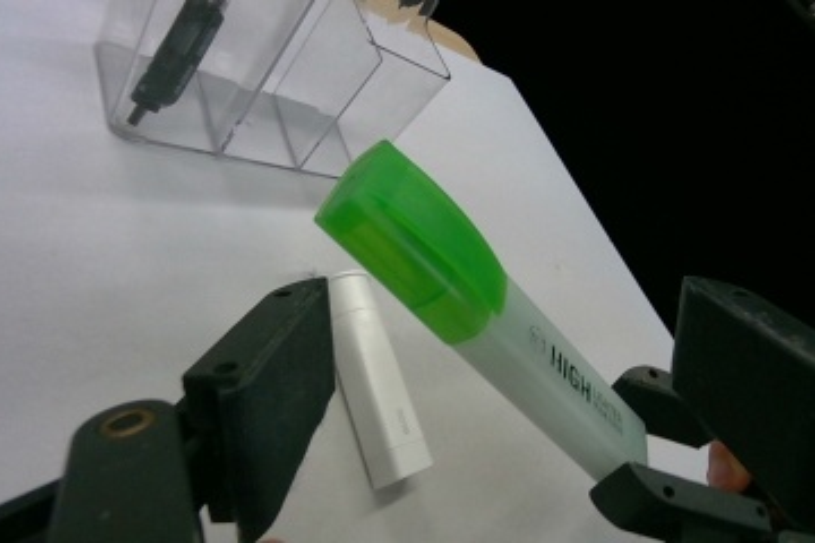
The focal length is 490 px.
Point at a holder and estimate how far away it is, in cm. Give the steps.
Pixel: (275, 84)
Edge pixels: (103, 88), (442, 88)
Apparent size = 442 - 103 = 339 px
Physical size ~ 14.6 cm
Distance = focal length * physical size / apparent size = 490 * 14.6 / 339 = 21.1 cm
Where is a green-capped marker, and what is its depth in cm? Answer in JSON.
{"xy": [388, 216], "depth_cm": 8.2}
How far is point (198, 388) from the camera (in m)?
0.063
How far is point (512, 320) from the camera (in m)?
0.111
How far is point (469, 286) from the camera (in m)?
0.095
